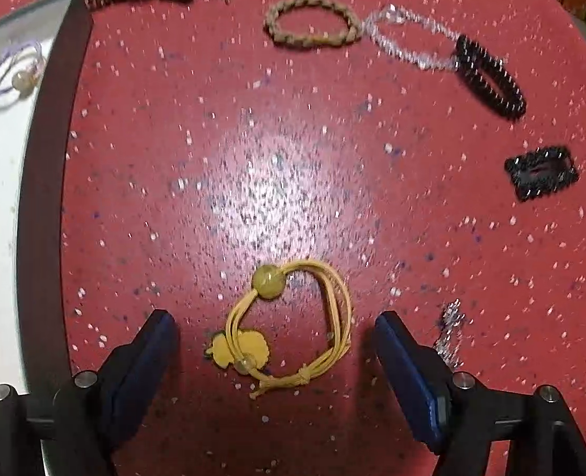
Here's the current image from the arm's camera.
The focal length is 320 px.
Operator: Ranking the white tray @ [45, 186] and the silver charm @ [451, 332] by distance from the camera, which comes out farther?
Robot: silver charm
